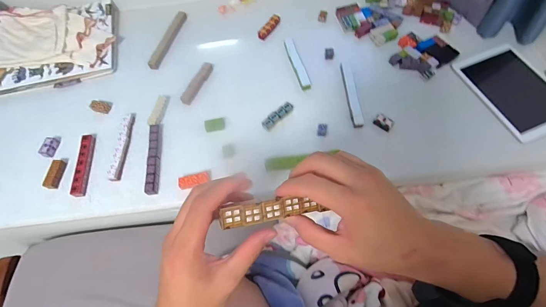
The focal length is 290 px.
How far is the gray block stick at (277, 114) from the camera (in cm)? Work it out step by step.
Edge pixels: (263, 127), (291, 103)
True span ≈ 8.6 cm
Span in pixels = √((291 - 263)² + (127 - 103)²) = 37 px
Distance = focal length · true span / span in pixels = 290 · 8.6 / 37 = 67.4 cm
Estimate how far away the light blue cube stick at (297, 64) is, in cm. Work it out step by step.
Edge pixels: (286, 39), (308, 89)
True span ≈ 13.8 cm
Span in pixels = √((308 - 286)² + (89 - 39)²) = 55 px
Distance = focal length · true span / span in pixels = 290 · 13.8 / 55 = 72.8 cm
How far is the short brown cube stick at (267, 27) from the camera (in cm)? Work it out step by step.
Edge pixels: (279, 16), (259, 38)
True span ≈ 8.3 cm
Span in pixels = √((279 - 259)² + (38 - 16)²) = 30 px
Distance = focal length · true span / span in pixels = 290 · 8.3 / 30 = 80.2 cm
